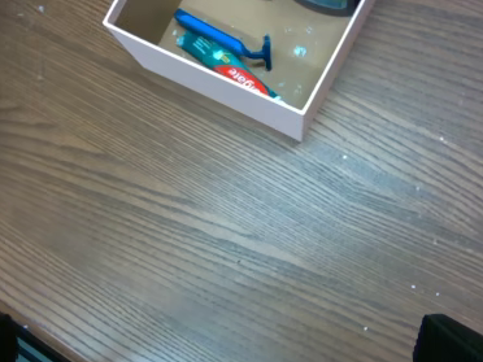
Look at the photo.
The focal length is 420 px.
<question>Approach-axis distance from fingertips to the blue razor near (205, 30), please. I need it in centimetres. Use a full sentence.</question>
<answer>The forward distance from the fingertips along the gripper's axis to the blue razor near (205, 30) is 37.4 cm.</answer>
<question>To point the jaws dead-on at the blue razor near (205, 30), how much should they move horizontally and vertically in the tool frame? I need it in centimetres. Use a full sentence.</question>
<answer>The in-plane displacement from the gripper axis to the blue razor near (205, 30) amounts to 0.6 cm to the left and 3.7 cm up.</answer>
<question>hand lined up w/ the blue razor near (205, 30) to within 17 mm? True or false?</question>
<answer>False.</answer>
